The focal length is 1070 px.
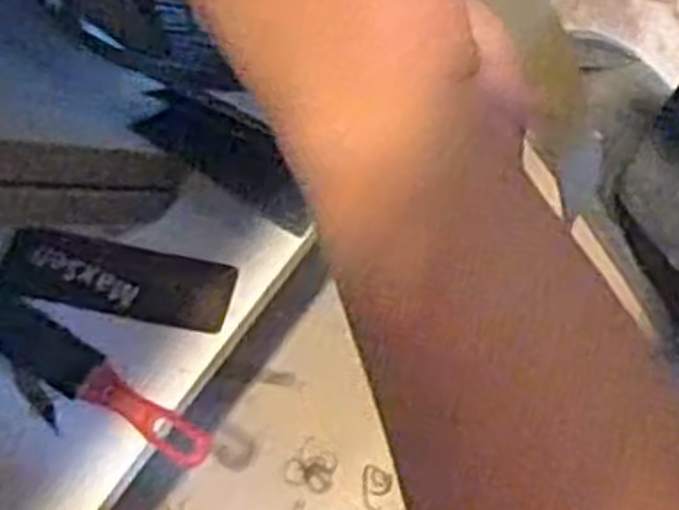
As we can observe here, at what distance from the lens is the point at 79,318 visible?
645mm

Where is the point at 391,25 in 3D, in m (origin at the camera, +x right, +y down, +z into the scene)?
(0.011, -0.049, 0.227)

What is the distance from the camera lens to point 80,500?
607 millimetres

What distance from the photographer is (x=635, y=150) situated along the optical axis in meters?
0.75

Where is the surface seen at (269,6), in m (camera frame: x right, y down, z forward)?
(-0.015, -0.055, 0.235)

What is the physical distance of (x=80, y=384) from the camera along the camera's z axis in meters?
0.63

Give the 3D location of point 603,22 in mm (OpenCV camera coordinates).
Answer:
(223, -197, 878)

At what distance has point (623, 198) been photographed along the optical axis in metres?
0.73

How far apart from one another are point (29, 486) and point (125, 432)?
54mm

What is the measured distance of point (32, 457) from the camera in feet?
2.02

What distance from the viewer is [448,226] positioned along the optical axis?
0.747 ft

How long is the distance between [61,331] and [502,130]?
44.4cm

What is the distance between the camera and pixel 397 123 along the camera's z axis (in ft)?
0.75

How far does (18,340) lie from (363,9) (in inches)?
18.29

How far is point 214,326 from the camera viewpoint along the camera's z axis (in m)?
0.64
